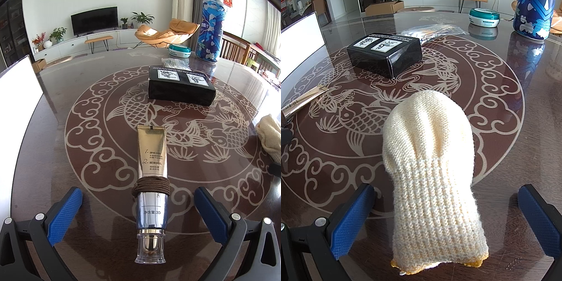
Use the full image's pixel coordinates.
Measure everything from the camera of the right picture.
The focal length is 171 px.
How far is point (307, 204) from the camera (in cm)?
10.3
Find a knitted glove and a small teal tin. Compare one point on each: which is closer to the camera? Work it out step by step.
Knitted glove: at (431, 167), depth ~ 8.6 cm
Small teal tin: at (483, 17), depth ~ 30.0 cm
Compare the depths: 8.6 < 30.0
Closer: knitted glove
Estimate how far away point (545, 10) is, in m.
0.227
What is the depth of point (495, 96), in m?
0.175
